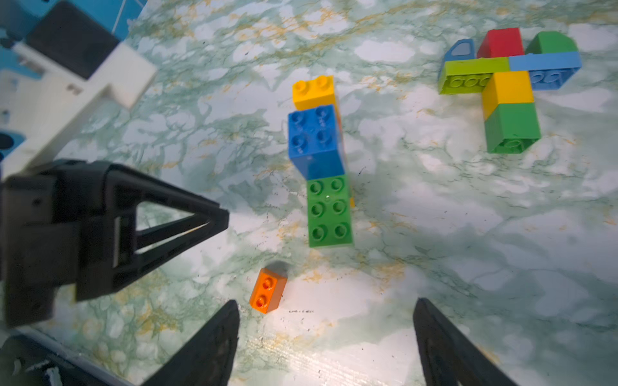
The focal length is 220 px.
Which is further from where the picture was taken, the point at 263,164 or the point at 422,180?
the point at 263,164

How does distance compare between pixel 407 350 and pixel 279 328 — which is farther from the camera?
pixel 279 328

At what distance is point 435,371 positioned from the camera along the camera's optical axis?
0.080 metres

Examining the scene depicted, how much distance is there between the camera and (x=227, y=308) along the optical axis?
0.083 metres

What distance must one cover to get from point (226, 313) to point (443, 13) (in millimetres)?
428

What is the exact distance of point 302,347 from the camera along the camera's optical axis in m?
0.218

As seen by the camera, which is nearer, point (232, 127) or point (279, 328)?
point (279, 328)

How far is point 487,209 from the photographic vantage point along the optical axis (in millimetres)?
224

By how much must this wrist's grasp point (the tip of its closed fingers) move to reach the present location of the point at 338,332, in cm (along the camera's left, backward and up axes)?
(-1.7, -12.1, -8.3)

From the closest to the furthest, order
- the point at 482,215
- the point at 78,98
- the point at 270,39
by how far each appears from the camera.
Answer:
the point at 78,98 < the point at 482,215 < the point at 270,39

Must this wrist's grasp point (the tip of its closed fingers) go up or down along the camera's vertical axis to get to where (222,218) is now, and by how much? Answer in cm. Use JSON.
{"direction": "up", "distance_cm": 2.7}

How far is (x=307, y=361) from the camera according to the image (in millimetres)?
213

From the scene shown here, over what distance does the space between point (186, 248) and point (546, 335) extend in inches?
12.02

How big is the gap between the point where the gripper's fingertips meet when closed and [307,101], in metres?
0.128

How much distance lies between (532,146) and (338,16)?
0.327m

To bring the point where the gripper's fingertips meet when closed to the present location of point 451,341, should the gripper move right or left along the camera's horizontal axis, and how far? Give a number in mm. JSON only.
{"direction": "right", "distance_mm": 41}

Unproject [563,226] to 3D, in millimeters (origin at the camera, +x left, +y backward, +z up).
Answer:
(-232, -206, -34)

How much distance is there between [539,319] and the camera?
7.42 inches

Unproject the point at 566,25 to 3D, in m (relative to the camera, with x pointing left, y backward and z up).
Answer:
(-0.313, -0.273, 0.195)

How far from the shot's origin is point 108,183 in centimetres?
12.0

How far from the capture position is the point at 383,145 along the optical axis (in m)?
0.270

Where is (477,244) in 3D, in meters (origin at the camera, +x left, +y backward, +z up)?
(-0.156, -0.216, -0.052)

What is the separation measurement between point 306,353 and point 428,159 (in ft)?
0.770

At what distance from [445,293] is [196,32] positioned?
22.60 inches

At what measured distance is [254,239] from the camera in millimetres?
264

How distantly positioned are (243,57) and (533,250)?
46.3cm

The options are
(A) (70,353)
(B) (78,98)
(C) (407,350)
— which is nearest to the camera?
(B) (78,98)
